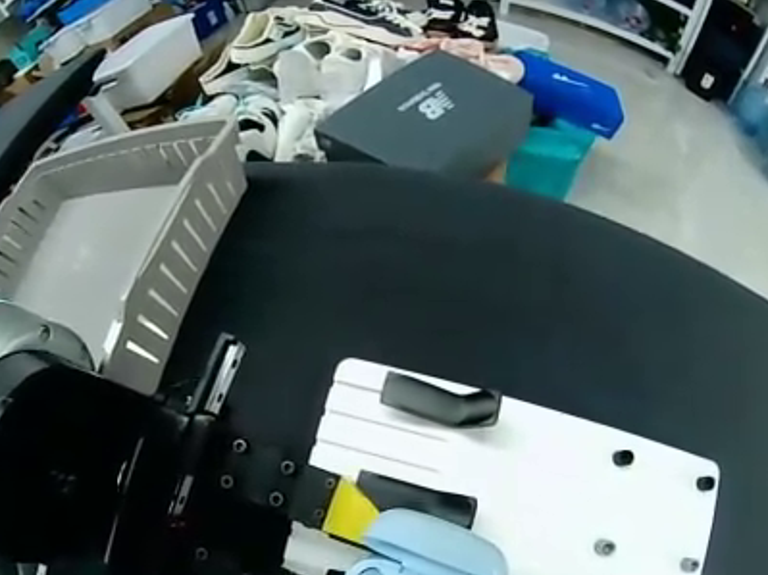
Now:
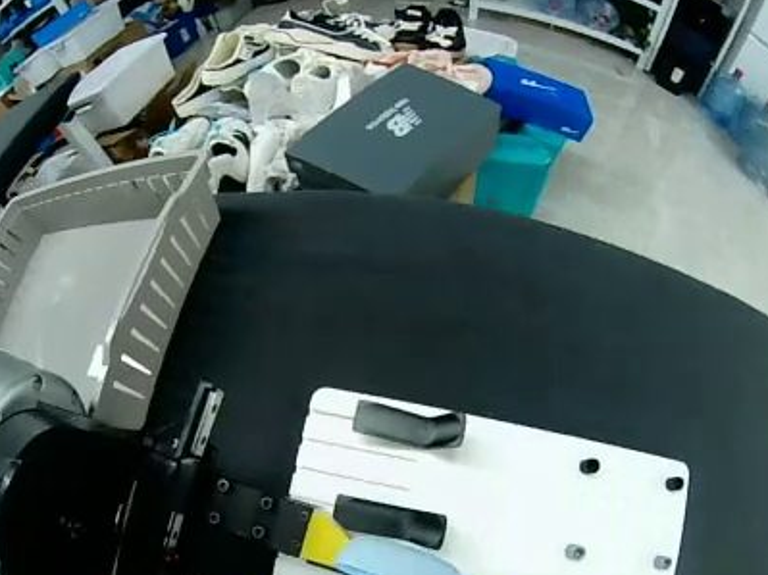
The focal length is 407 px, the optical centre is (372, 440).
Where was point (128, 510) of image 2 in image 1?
[131, 470]
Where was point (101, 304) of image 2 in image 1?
[118, 266]
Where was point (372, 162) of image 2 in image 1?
[403, 142]
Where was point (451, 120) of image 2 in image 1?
[483, 106]
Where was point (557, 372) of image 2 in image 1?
[592, 358]
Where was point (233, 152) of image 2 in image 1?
[261, 129]
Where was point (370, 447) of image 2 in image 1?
[396, 422]
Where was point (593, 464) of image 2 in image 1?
[627, 456]
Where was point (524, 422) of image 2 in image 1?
[557, 407]
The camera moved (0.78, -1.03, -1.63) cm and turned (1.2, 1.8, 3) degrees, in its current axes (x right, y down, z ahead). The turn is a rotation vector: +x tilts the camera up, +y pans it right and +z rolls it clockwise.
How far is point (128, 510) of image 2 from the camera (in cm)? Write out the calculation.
In image 1: (131, 470)
Lens distortion: too large to triangulate
Depth by eye ≈ 15.1 cm
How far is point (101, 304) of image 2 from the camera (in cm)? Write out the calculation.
In image 1: (118, 266)
Lens distortion: too large to triangulate
Depth by eye ≈ 32.8 cm
